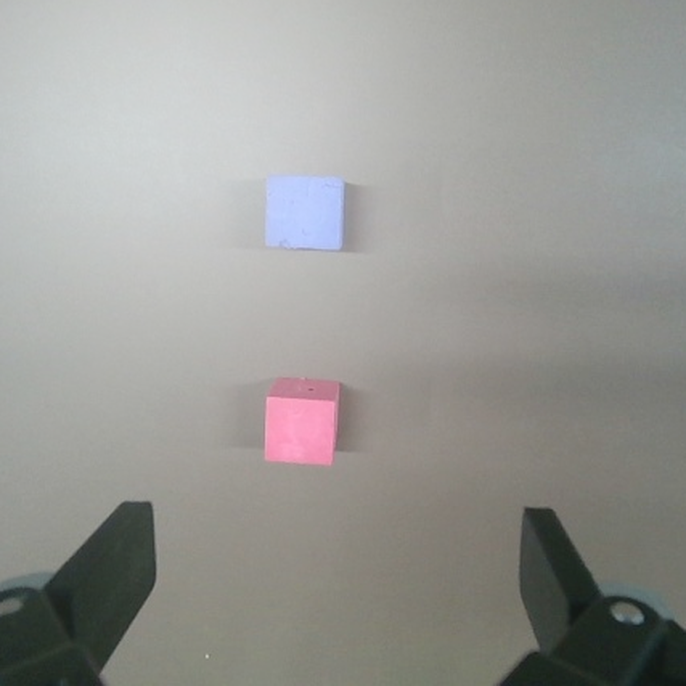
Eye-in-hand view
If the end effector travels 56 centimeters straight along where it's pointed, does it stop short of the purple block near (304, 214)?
No

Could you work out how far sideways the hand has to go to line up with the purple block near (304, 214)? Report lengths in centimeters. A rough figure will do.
5 to the left

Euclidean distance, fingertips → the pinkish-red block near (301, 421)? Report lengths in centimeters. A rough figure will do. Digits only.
38

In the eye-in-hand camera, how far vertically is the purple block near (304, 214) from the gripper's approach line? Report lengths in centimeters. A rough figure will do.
11 up

